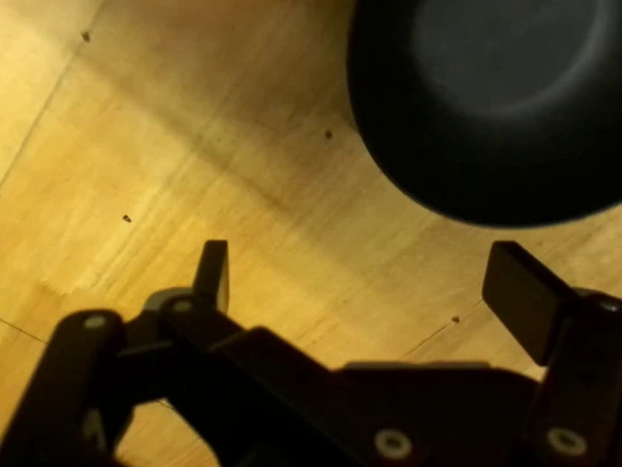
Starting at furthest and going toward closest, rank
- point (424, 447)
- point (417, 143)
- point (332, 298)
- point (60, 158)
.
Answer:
point (332, 298) → point (60, 158) → point (417, 143) → point (424, 447)

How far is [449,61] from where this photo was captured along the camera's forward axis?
277 millimetres

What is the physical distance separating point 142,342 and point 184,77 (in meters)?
0.212

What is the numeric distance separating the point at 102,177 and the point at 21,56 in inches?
3.31

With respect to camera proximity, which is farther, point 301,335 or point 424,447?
point 301,335

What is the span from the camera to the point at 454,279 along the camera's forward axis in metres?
0.348

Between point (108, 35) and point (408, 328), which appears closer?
point (108, 35)

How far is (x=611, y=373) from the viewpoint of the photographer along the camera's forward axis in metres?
0.089

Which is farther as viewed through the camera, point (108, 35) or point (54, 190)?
point (54, 190)

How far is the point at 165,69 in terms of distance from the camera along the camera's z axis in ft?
0.910

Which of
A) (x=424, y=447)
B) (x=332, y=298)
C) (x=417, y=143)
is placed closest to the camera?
(x=424, y=447)

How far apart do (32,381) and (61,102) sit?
0.822ft

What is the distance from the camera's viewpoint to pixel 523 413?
82 mm

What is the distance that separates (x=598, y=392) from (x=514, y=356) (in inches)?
12.86

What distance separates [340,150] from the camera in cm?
30.1

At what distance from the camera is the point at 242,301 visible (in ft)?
1.163

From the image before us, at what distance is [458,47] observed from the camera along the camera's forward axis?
0.274m

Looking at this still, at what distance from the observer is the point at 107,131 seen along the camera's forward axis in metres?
0.294

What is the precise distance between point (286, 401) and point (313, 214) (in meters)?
0.247

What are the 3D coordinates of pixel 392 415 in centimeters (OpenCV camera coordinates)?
(1.2, 2.8, 7.4)

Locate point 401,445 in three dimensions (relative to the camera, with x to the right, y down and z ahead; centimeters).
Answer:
(1.3, 3.0, 6.8)

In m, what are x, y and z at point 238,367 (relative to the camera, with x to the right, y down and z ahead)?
(-0.013, 0.024, 0.086)

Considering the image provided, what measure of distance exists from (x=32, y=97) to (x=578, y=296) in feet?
0.997
